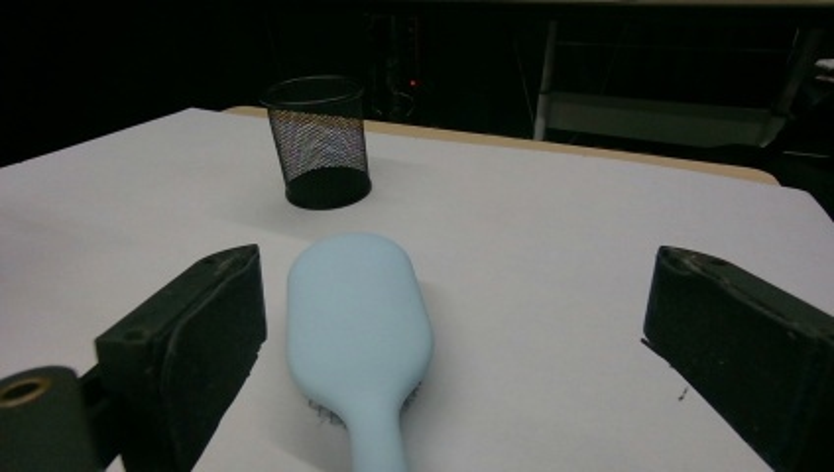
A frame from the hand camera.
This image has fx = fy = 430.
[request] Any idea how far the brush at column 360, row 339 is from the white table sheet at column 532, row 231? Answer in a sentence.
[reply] The white table sheet at column 532, row 231 lies at a distance from the brush at column 360, row 339 of about 7.7 inches.
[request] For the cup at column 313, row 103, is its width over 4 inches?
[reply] No.
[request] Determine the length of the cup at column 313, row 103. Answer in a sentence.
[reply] Judging from the image, the cup at column 313, row 103 is about 4.9 inches long.
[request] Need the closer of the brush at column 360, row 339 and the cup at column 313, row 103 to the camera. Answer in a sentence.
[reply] From the camera's viewpoint, the closer of the brush at column 360, row 339 and the cup at column 313, row 103 is the brush.
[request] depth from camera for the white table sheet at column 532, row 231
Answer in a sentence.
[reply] The camera is separated from the white table sheet at column 532, row 231 by 13.5 inches.
